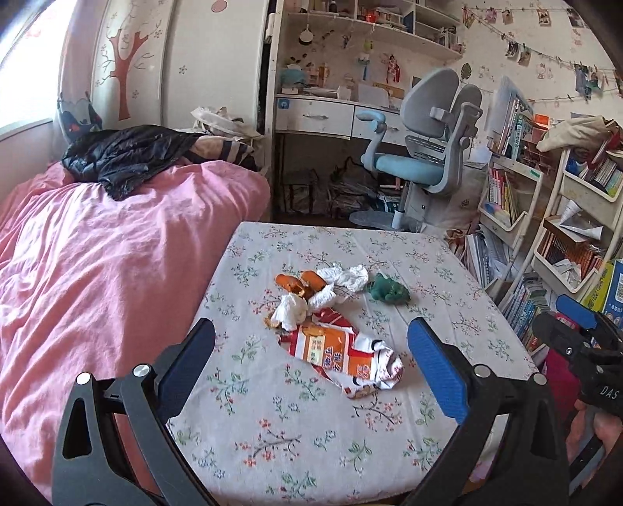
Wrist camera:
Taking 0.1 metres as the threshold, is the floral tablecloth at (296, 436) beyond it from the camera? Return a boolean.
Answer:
true
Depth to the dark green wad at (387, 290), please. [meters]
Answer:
about 0.342 metres
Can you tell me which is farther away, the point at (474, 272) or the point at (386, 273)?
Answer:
the point at (474, 272)
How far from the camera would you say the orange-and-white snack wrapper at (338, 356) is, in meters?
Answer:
about 0.251 metres
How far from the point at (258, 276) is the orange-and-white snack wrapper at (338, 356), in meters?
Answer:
about 0.189 metres
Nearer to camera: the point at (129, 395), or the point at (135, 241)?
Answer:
the point at (129, 395)
